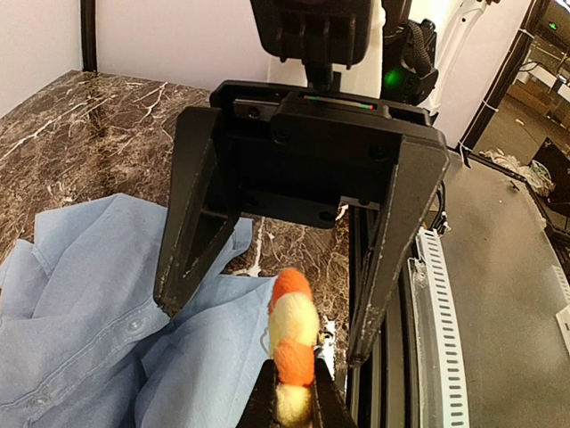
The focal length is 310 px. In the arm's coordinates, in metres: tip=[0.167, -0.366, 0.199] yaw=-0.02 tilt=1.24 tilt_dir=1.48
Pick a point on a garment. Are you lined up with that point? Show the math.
Garment: at (93, 357)
Spot straight below the gripper: (287, 374)
Offset right in the image ~ -0.101 m
Offset up in the image ~ 0.018 m
Image right, in the arm's axes = (cos(yaw), sin(yaw)) = (cos(-0.02), sin(-0.02)) = (1.000, -0.020)
Image up, in the arm's axes = (-sin(yaw), cos(yaw)) = (0.020, 1.000)
Move = offset right * image right + offset up * image up = -0.101 * (1.000, -0.020) + 0.018 * (0.020, 1.000) = (-0.101, 0.020) m
Goal = tip + move = (0.167, -0.366) + (-0.101, 0.020) = (0.066, -0.346) m
Distance to move = sqrt((-0.101)**2 + 0.020**2) = 0.103 m
Lined up (within 0.02 m)? 0.103 >= 0.02, so no
